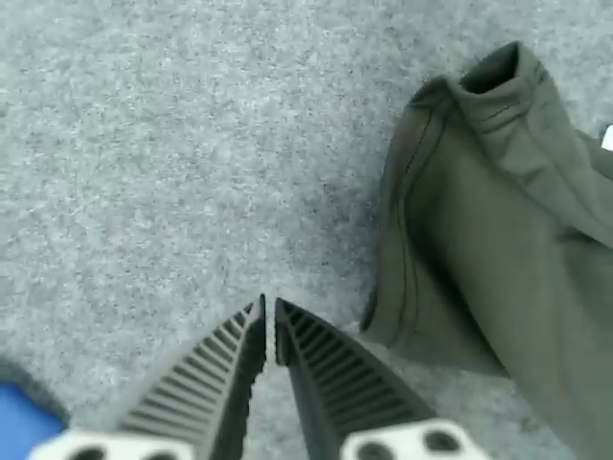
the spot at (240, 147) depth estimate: 188 mm
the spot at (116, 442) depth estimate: 71 mm
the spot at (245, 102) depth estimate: 186 mm
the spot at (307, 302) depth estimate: 192 mm
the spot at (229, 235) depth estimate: 190 mm
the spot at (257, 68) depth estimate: 185 mm
